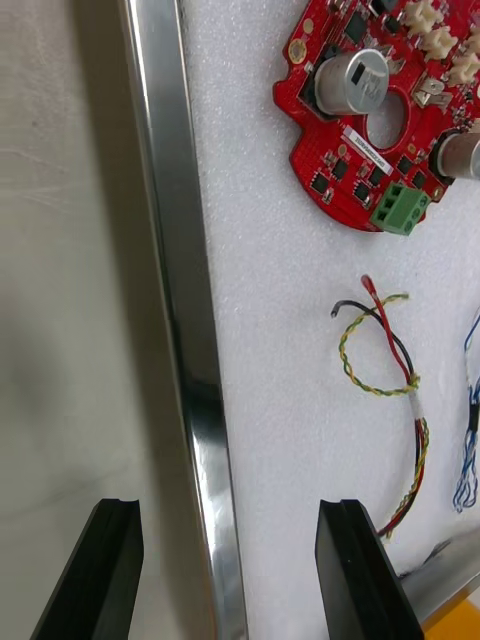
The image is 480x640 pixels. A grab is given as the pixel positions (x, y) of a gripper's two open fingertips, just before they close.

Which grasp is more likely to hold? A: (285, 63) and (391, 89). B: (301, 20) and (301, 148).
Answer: A

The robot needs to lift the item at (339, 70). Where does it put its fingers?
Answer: [[328, 17], [355, 154]]

